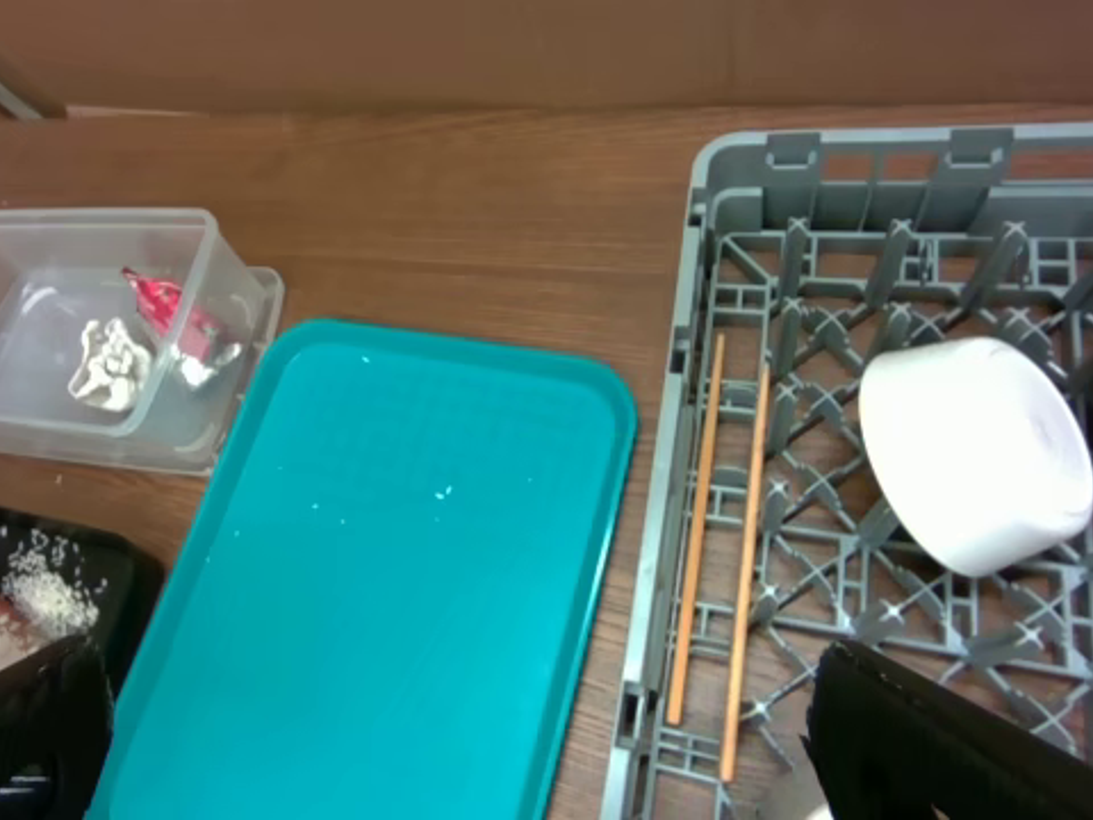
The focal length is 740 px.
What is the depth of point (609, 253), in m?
0.558
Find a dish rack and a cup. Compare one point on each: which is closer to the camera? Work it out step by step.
Dish rack: at (1039, 192), depth: about 41.5 cm
Cup: at (973, 433), depth: about 32.7 cm
Compare the depths: 32.7 < 41.5
Closer to the camera: cup
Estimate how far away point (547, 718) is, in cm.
43.4
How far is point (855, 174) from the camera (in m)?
0.446
